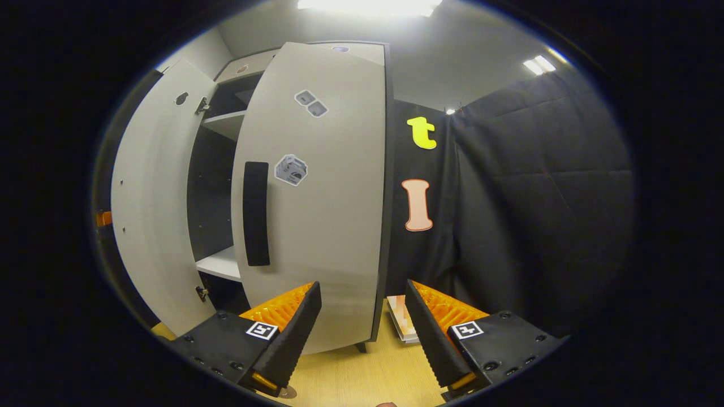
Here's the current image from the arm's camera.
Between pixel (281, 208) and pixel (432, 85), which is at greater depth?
pixel (432, 85)
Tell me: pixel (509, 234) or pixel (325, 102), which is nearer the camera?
pixel (325, 102)
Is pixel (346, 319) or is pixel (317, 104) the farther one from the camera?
pixel (346, 319)
